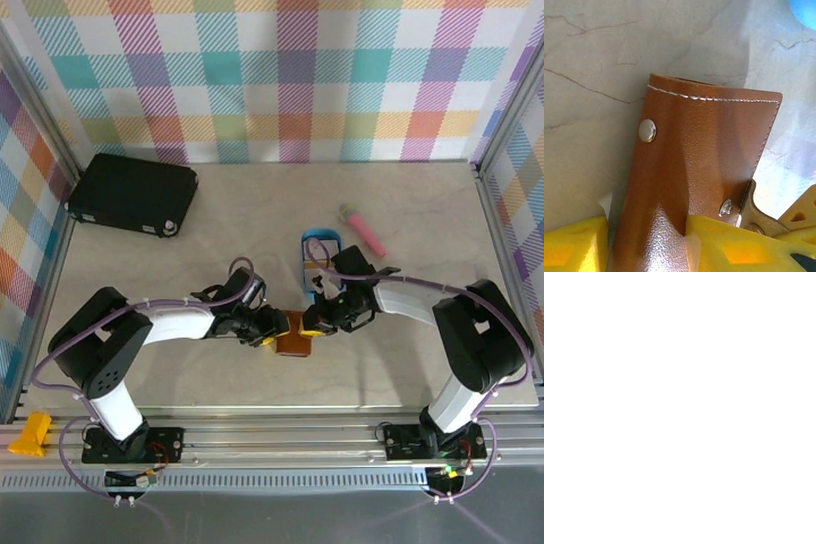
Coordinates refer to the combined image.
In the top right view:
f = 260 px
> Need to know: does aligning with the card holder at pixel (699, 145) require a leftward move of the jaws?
no
